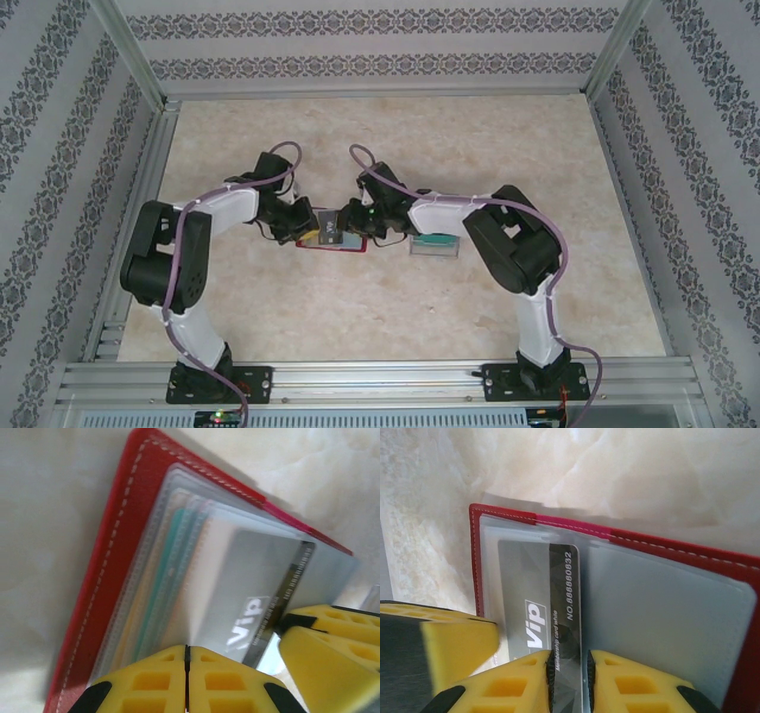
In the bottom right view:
### Estimate the sideways and vertical offset of the black plastic VIP card at pixel column 537, row 582 from the gripper's line of sight.
Left by 0.6 in; up by 0.9 in

### Robot, how far forward along the gripper's pointing direction is the black plastic VIP card at pixel column 537, row 582 from your fingertips?
1.0 in

### what move, relative to the hand itself, reaches the open red folding card holder at pixel column 665, row 544
Right by 1.2 in; up by 1.9 in; forward by 0.1 in

